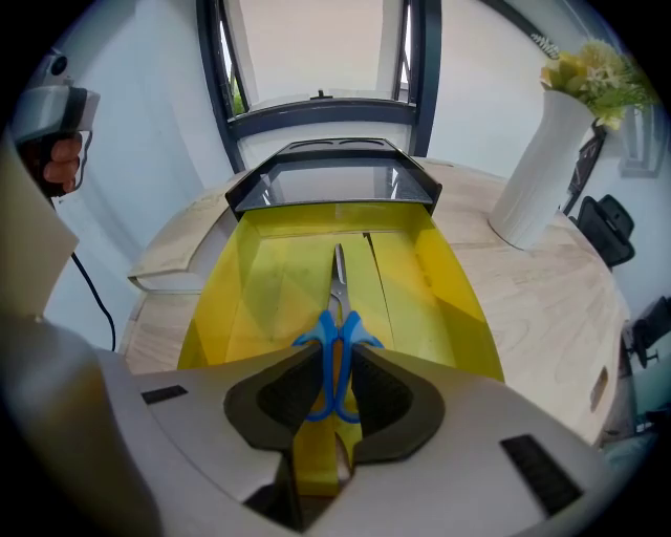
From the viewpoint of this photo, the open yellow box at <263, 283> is 15 cm away.
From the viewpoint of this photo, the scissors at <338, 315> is 13 cm away.
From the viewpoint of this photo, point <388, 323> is 12 cm away.
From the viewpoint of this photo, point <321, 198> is 14 cm away.
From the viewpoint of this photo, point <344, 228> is 19 cm away.
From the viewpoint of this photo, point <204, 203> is 20 cm away.
